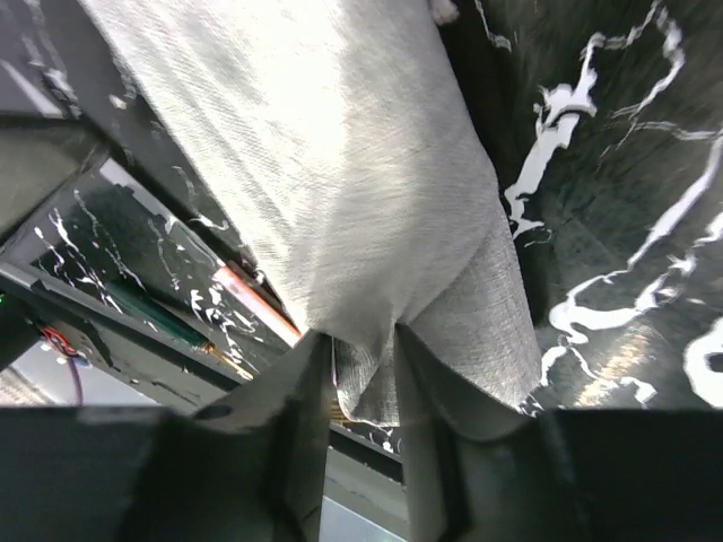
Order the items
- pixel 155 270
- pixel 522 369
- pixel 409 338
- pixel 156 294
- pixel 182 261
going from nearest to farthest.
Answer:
pixel 409 338
pixel 522 369
pixel 182 261
pixel 155 270
pixel 156 294

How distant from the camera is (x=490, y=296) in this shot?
0.137 meters

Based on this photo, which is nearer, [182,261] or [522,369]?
[522,369]

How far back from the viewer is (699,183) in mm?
101

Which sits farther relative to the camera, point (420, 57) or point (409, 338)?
point (409, 338)

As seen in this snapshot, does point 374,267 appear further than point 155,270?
No

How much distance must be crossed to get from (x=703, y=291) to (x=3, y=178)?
22.4cm

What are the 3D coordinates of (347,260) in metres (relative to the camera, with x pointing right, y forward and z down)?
(-0.006, 0.133, -0.005)

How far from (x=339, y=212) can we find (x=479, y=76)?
0.169 feet

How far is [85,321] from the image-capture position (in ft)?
1.266

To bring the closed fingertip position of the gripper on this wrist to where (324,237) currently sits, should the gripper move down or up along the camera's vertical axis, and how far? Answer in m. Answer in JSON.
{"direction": "up", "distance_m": 0.031}

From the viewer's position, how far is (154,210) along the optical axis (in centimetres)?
21.6

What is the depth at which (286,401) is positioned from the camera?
8.2 centimetres

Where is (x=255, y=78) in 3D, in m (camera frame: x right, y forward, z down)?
(-0.031, 0.124, -0.056)

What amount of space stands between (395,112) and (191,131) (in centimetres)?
7.8

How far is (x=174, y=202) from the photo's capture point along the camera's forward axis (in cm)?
20.3

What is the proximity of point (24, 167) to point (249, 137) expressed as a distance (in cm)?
8.5

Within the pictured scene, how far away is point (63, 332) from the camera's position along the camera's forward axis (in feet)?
1.375

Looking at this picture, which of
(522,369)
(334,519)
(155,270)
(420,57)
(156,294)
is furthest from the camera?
(334,519)

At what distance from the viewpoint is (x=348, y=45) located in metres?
0.104

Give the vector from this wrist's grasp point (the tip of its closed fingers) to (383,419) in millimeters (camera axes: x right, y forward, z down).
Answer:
(8, 2, 30)

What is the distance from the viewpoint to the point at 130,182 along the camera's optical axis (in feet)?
0.681

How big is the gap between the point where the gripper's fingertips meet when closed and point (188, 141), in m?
0.090

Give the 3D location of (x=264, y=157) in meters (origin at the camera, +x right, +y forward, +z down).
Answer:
(-0.032, 0.140, -0.038)

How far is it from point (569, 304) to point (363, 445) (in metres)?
0.207

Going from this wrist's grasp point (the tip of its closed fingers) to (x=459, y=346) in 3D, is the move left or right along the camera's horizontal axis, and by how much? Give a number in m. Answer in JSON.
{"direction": "right", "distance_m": 0.032}

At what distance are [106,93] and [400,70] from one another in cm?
13.2
